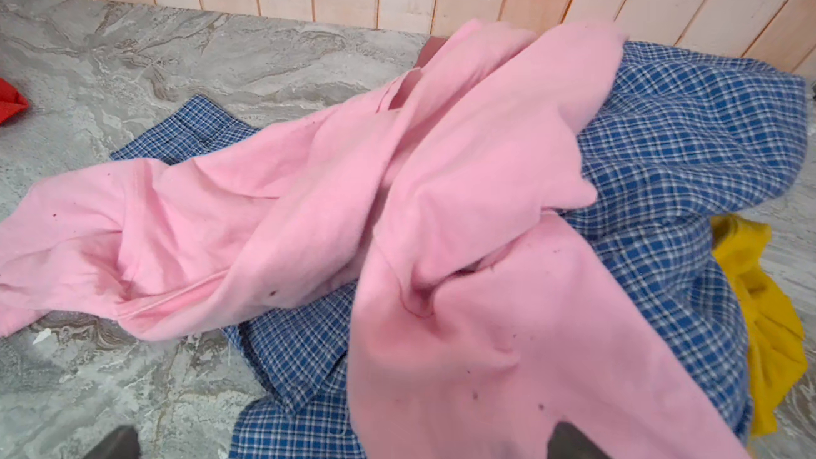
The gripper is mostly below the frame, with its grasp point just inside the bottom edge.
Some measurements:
Exercise: find the lateral displacement from the fingertips to the yellow fabric at x=777, y=360. (Unit: mm) Roughly is fine. Reply in plain English.
Answer: Should be 249 millimeters right.
Exercise: find the lateral displacement from the fingertips to the blue checked shirt at x=693, y=139. (Unit: mm) Roughly is fine. Reply in plain English.
Answer: Should be 171 millimeters right.
Exercise: find the lateral displacement from the fingertips to the pink garment at x=410, y=188. (Unit: mm) Roughly is fine. Reply in plain English.
Answer: Should be 29 millimeters right.
How far must the end effector move forward until its tips are level with the yellow fabric at x=777, y=360? (Unit: mm) Roughly is fine. Reply in plain English.
Answer: Estimated 114 millimeters.
How much reach is still needed along the approach axis to get level with the blue checked shirt at x=693, y=139? (Unit: mm) Roughly is fine. Reply in plain English.
Answer: Estimated 133 millimeters.
